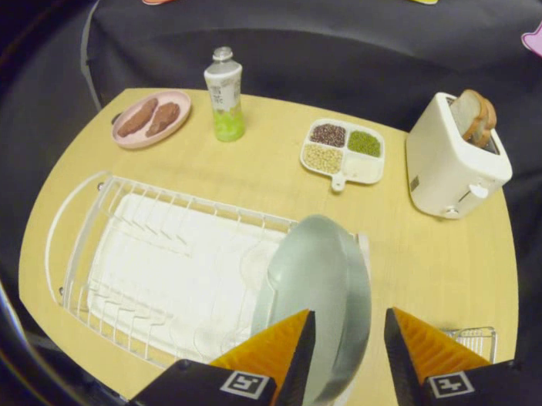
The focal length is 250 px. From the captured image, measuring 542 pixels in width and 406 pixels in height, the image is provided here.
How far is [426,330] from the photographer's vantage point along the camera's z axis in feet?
0.30

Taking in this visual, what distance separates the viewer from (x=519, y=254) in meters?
0.53

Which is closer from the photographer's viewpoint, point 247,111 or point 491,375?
point 491,375

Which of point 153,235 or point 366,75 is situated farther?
point 366,75

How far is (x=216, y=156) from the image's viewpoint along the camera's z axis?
47.9 centimetres

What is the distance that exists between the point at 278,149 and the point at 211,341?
1.327ft

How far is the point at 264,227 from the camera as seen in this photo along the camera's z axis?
1.296 ft

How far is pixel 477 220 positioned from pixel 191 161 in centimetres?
62.3

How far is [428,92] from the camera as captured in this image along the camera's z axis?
0.46m

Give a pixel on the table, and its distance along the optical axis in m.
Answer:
(424, 264), 0.354 m

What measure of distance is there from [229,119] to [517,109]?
712 mm

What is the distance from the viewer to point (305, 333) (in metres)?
0.11

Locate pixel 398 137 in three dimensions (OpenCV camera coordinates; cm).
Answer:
(29.7, -19.1, 52.8)

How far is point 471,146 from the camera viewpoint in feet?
0.92

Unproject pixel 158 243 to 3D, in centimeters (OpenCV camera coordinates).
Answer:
(-19.6, 7.1, 38.1)

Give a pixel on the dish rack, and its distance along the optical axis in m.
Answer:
[162,272], 0.353 m

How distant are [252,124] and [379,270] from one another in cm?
43.1

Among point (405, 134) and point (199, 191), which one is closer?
point (199, 191)

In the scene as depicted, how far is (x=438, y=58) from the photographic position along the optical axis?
0.37m
